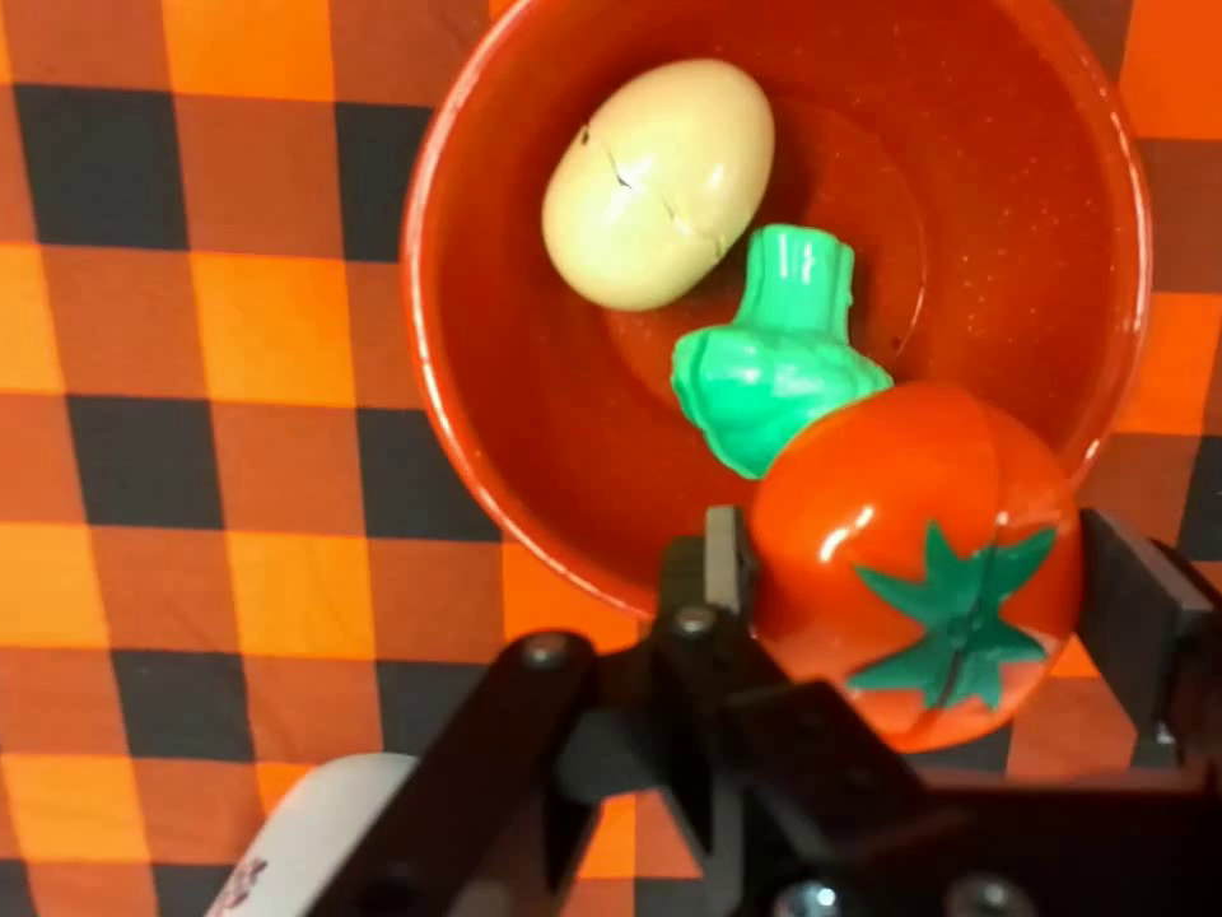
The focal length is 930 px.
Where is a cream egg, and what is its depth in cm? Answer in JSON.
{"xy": [657, 186], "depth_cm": 21.3}
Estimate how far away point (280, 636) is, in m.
0.290
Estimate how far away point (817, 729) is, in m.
0.096
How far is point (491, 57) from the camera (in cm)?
19.5
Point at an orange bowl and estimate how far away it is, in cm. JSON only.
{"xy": [956, 150], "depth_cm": 23.6}
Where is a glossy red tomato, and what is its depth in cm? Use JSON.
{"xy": [912, 511], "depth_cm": 13.9}
